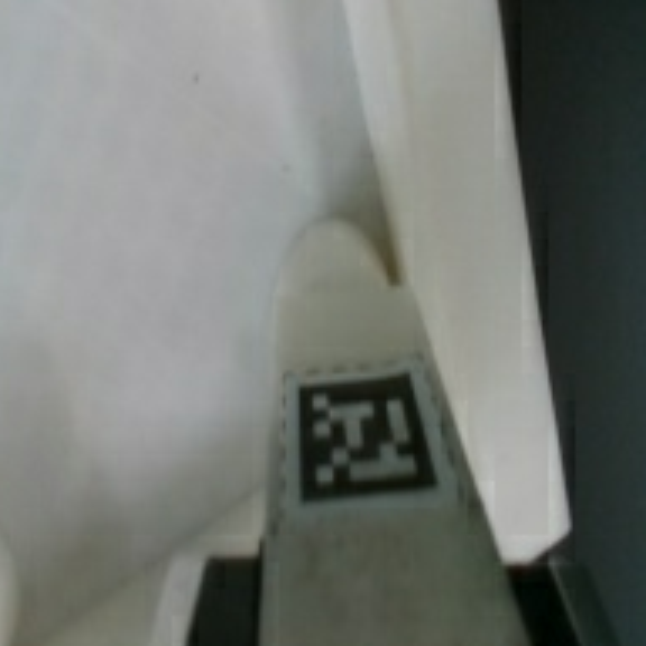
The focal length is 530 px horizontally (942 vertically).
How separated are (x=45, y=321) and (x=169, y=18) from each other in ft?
0.19

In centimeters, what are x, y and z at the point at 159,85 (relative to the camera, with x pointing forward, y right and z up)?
(13.3, -4.0, 3.3)

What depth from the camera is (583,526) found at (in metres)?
0.17

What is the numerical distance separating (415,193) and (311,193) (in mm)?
35

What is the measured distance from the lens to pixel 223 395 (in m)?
0.15

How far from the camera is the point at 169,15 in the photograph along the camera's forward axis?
0.13m

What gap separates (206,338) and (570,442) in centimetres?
11.4

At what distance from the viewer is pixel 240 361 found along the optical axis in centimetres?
15.0

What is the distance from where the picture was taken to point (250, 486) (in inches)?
6.26

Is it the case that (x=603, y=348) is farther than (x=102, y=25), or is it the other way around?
(x=603, y=348)

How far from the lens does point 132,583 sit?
161 mm

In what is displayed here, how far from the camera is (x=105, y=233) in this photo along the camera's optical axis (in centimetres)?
14.0

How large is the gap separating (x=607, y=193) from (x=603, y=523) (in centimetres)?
6.4

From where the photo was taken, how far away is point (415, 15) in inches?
4.24

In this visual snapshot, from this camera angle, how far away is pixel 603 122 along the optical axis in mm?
145

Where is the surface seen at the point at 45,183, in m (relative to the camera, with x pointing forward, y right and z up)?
(0.136, -0.069, 0.020)

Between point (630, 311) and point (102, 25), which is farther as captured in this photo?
point (630, 311)

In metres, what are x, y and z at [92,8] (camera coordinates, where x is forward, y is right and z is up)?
(0.128, -0.055, 0.042)

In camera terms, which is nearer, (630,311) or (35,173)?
(35,173)

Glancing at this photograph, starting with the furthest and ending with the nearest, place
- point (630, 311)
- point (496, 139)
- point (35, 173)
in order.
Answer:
point (630, 311) > point (35, 173) > point (496, 139)

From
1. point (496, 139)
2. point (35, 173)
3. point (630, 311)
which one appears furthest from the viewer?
point (630, 311)

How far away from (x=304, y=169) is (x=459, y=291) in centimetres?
4.5

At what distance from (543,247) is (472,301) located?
42 mm
